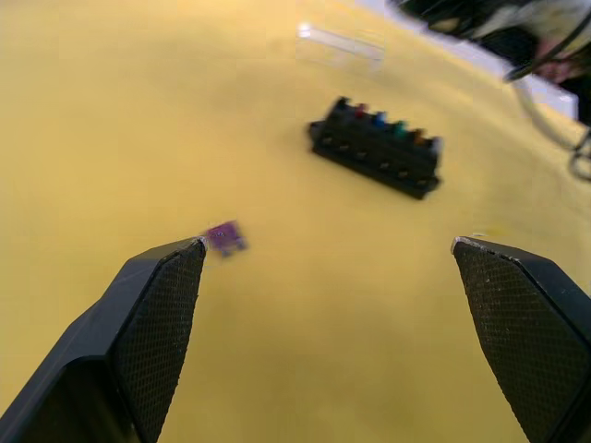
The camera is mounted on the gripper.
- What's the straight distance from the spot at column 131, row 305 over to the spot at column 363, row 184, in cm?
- 23.8 cm
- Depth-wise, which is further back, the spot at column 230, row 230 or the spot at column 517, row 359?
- the spot at column 230, row 230
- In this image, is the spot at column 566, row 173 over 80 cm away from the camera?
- nope
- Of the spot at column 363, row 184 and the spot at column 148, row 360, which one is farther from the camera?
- the spot at column 363, row 184
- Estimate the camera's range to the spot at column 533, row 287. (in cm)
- 6.9 cm
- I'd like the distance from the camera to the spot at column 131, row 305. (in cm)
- 6.3 cm
